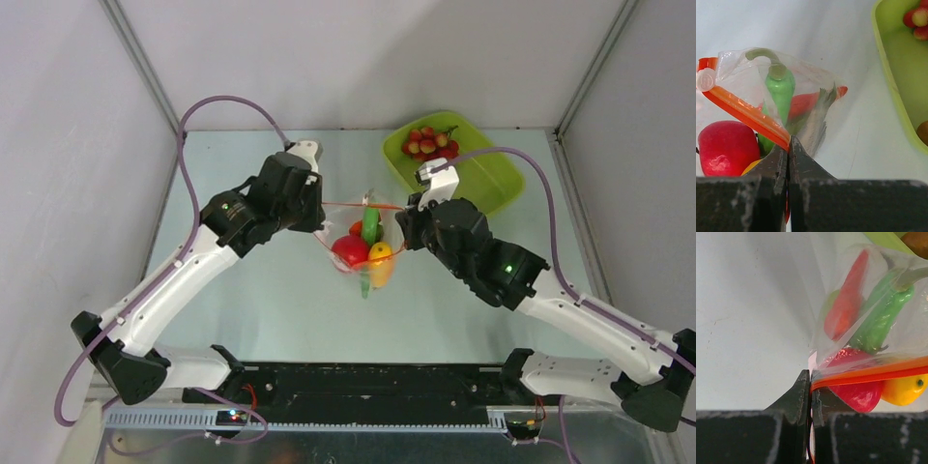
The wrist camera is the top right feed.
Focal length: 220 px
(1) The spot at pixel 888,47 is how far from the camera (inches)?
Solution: 19.7
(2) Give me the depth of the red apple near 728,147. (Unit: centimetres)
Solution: 25.7
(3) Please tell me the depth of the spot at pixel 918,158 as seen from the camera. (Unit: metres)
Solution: 0.410
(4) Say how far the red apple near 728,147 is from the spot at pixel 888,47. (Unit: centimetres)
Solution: 41.2
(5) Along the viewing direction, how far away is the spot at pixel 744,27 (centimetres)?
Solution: 56.1
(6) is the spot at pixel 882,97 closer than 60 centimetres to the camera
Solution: Yes
